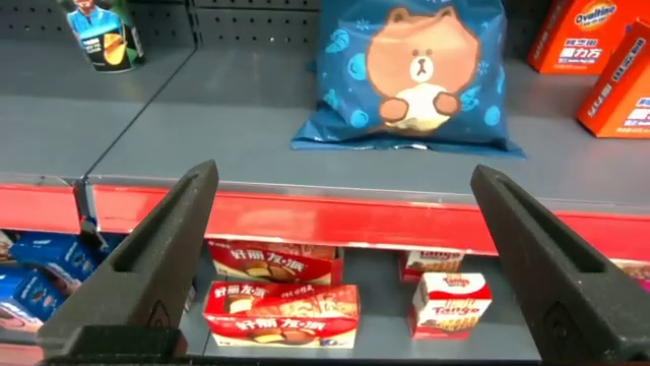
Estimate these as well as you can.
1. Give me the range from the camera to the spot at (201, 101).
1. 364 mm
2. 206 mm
1
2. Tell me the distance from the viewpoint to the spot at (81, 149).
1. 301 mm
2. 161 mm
1
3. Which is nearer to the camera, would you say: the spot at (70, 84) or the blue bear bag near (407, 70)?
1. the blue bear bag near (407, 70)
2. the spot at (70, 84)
1
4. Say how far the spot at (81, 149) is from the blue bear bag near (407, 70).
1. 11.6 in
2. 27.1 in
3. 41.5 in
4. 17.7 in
1
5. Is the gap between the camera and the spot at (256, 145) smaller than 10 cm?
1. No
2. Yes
1
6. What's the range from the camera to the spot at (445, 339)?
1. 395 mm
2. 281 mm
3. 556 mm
3
